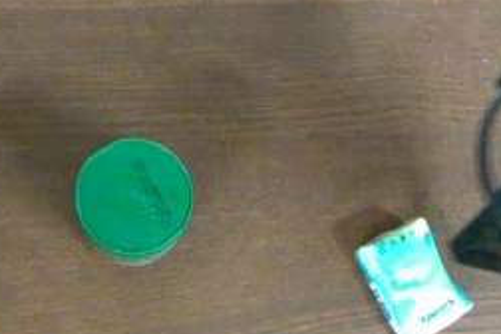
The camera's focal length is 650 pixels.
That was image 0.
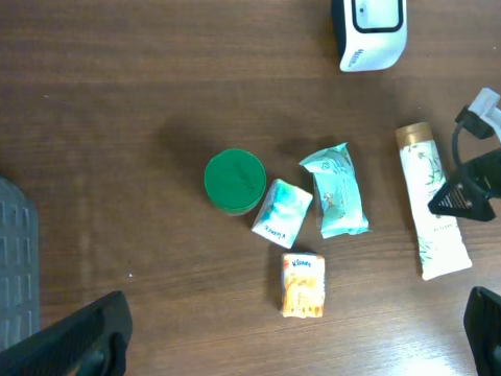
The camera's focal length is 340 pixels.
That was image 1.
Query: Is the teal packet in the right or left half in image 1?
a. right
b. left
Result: a. right
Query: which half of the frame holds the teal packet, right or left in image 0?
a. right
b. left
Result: a. right
